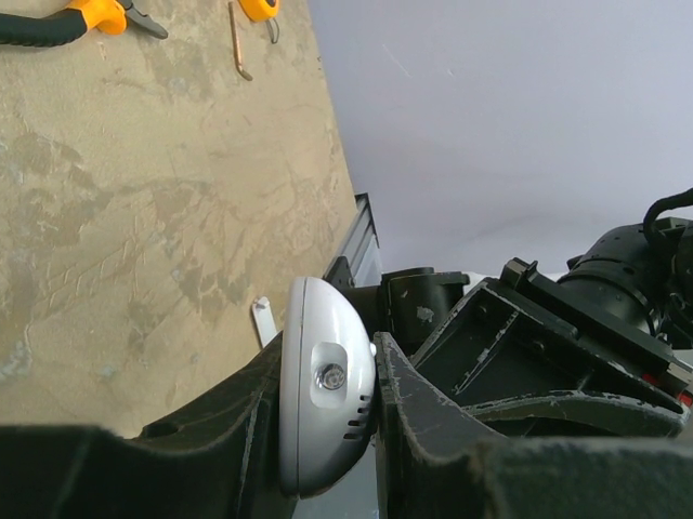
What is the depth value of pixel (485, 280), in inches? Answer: 9
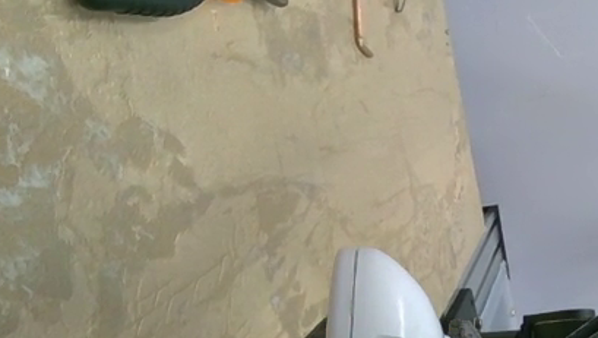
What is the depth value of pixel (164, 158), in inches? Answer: 10
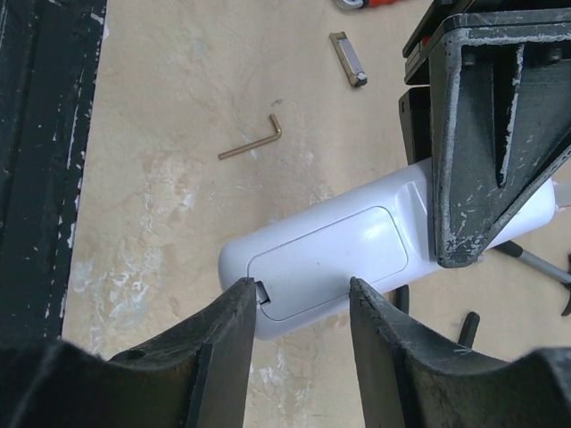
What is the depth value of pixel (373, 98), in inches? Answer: 15
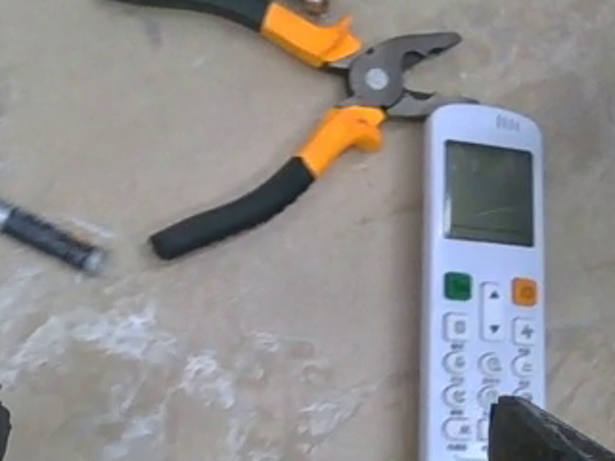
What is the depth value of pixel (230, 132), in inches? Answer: 12
